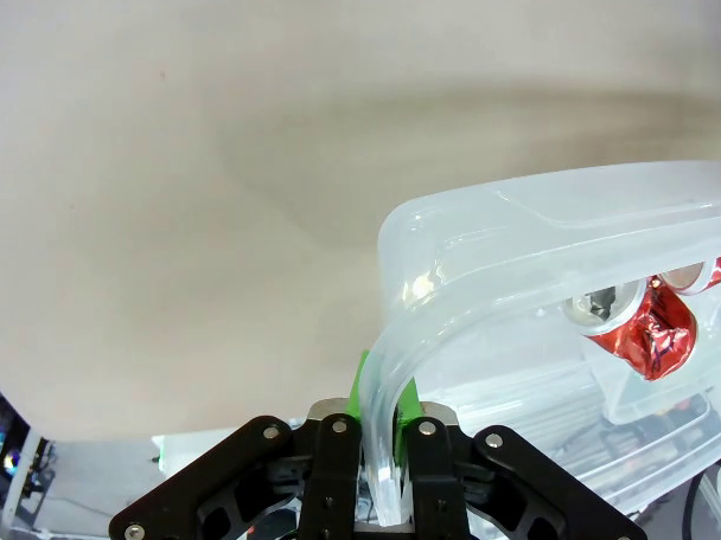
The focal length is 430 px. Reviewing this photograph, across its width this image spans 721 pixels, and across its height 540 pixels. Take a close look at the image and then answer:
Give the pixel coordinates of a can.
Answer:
(656, 334)

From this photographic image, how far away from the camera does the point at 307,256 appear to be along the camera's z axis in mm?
314

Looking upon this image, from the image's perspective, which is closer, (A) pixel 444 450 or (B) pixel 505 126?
(A) pixel 444 450

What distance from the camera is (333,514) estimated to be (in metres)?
0.081

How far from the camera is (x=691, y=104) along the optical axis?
0.908ft

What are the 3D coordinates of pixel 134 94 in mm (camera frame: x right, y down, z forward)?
(-143, -112, 231)

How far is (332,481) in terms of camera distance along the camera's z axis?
0.296ft

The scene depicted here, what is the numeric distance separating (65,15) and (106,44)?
0.128ft

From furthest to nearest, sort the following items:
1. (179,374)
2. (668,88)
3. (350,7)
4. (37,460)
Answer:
(37,460) → (179,374) → (668,88) → (350,7)

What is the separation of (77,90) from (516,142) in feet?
0.997

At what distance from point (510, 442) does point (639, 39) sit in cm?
31.5

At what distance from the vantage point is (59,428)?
0.394 metres

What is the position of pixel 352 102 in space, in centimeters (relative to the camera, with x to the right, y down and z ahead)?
(-0.5, -10.6, 25.7)

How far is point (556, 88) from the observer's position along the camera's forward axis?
26.4 centimetres

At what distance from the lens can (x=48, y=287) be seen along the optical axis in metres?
0.295

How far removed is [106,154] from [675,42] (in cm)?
44.1

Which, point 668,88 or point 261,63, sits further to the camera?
point 668,88

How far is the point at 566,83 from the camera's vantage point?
0.262 metres
